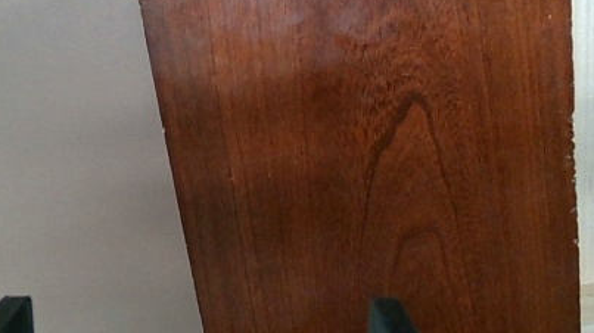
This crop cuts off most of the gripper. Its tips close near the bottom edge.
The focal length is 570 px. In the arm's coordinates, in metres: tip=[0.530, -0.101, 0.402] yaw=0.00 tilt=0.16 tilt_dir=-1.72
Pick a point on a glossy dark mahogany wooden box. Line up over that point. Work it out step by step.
Glossy dark mahogany wooden box: at (361, 68)
Spot straight below the gripper: (228, 124)
Offset right in the image ≈ 0.082 m
Offset up in the image ≈ 0.034 m
Image right, in the arm's axes = (cos(yaw), sin(yaw)) = (cos(0.00), sin(0.00)) = (1.000, 0.000)
Image up, in the arm's axes = (-sin(yaw), cos(yaw)) = (0.000, 1.000)
Move = offset right * image right + offset up * image up = 0.082 * (1.000, 0.000) + 0.034 * (0.000, 1.000) = (0.082, 0.034) m
New position = tip + move = (0.530, -0.101) + (0.082, 0.034) = (0.612, -0.067) m
Length of the move = sqrt(0.082^2 + 0.034^2) = 0.089 m
Already lined up (within 0.02 m)? 0.089 >= 0.02, so no
